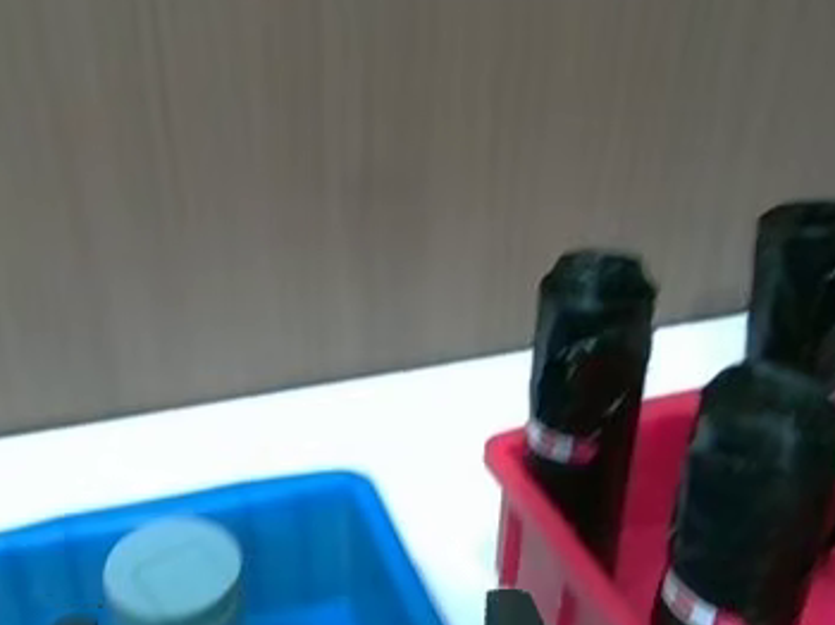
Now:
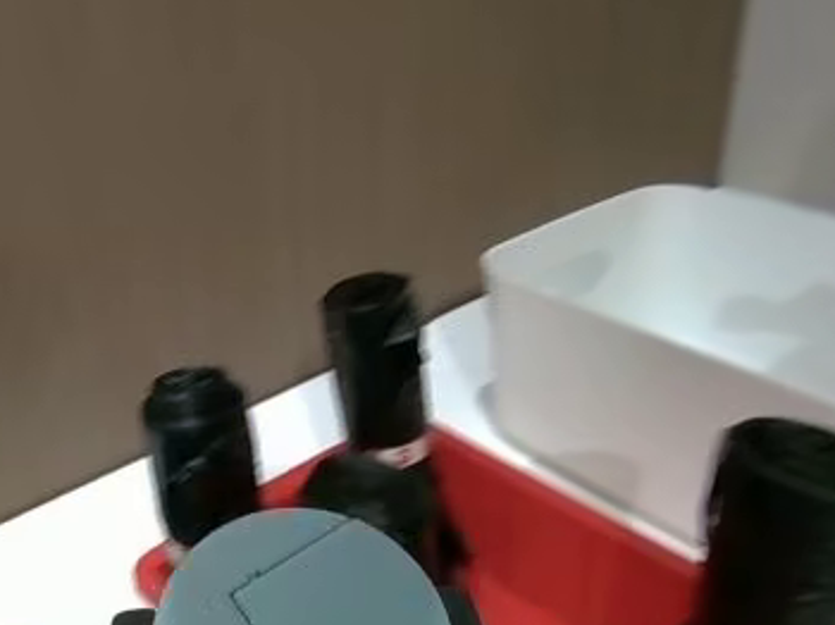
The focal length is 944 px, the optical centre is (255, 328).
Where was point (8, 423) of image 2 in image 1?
[387, 284]
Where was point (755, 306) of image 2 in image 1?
out of view
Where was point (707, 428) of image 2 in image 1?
out of view
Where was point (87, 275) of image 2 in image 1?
[497, 155]
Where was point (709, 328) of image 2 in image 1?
out of view
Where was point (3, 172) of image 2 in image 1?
[442, 35]
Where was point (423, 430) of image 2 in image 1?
out of view
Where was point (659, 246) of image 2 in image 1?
out of view
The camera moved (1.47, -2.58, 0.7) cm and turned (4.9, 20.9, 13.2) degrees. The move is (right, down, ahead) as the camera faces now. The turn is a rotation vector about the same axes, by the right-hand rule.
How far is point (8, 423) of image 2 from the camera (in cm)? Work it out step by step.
Match in image 1: (387, 284)
Lens distortion: small
Corrected for the turn = (387, 284) rotated by (-4.9, -20.9, -13.2) degrees = (37, 376)
Disparity in y = 376 - 423 = -47 px
Pixels from centre = 376 - 328 = 48 px
Depth = (focal length · move down - pixels from centre · move ahead) / disparity = (944 · (-2.58) - 48 · 0.7) / (-47) = (-2435.52 - 33.6) / (-47) = -2469.12 / (-47) = 52.5 cm
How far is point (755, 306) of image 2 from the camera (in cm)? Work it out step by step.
Match in image 1: out of view, so can't triangulate
Depth by eye ≈ 60.8 cm
